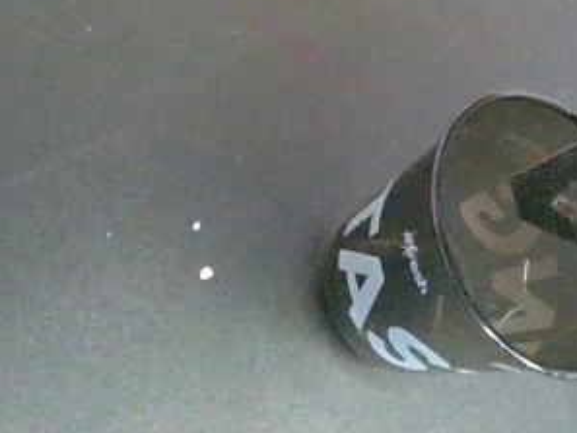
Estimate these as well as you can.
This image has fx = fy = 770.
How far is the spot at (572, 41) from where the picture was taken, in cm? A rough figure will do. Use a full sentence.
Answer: In camera coordinates, the spot at (572, 41) has a depth of 41cm.
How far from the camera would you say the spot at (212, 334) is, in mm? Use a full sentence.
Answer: The camera is separated from the spot at (212, 334) by 268mm.
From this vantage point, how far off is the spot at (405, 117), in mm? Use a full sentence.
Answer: From the viewpoint of this photo, the spot at (405, 117) is 337mm away.
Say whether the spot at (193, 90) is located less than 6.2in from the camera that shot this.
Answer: nope
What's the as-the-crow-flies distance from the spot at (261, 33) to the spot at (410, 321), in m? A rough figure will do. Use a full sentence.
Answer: The distance of the spot at (261, 33) from the spot at (410, 321) is about 0.14m.
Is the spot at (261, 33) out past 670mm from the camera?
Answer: nope
